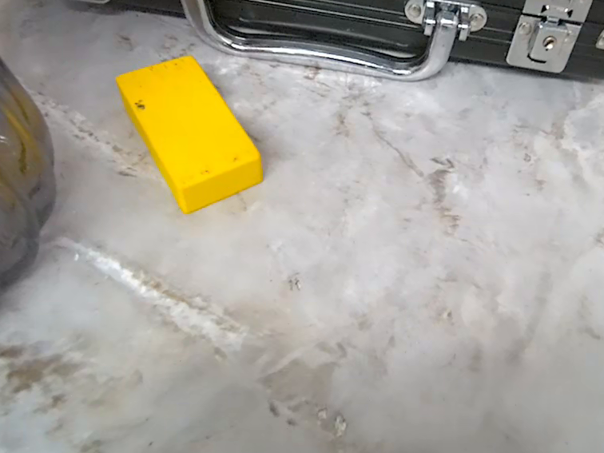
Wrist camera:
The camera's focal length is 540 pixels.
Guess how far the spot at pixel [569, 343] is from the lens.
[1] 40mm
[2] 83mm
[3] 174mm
[3]

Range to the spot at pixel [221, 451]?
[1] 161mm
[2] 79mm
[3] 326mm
[1]

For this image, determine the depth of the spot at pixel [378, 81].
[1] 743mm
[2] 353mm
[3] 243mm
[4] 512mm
[3]

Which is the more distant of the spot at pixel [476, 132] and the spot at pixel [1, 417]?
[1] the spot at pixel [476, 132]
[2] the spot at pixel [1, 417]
[1]

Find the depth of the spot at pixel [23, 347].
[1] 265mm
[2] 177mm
[2]

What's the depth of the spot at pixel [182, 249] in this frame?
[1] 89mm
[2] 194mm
[2]

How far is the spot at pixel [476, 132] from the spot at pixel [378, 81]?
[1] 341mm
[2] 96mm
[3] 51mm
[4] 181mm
[3]

